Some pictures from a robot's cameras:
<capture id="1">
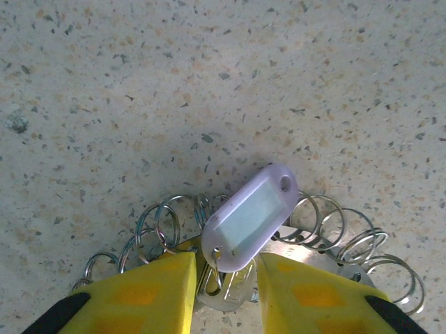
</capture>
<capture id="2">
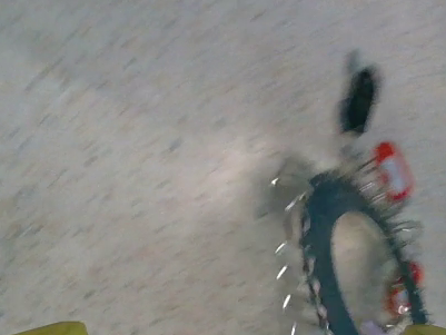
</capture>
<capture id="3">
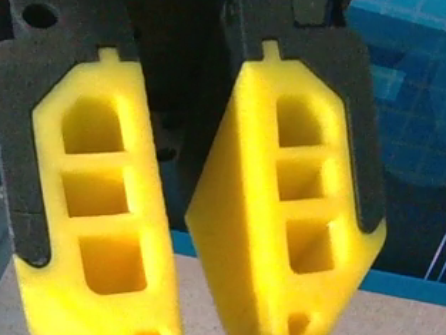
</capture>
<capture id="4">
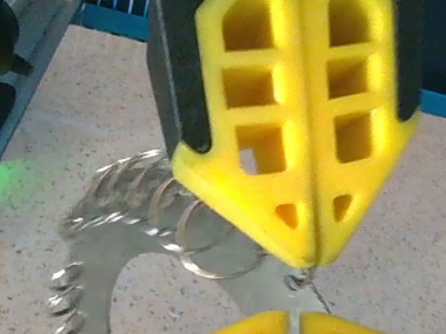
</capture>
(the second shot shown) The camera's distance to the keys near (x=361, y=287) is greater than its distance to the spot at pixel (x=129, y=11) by 10 cm.
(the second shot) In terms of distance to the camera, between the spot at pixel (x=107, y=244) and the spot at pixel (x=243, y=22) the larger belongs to the spot at pixel (x=243, y=22).
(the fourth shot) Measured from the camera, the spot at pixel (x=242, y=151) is 11 cm away.
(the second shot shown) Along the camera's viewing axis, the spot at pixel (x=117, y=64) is 19 cm out.
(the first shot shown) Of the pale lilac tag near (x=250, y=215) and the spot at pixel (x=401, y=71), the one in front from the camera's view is the pale lilac tag near (x=250, y=215).
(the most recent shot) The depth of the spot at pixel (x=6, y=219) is 38 cm.
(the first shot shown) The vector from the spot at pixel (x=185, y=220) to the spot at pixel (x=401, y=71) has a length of 12 cm.
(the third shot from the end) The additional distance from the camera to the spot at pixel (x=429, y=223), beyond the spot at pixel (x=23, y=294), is 17 cm.
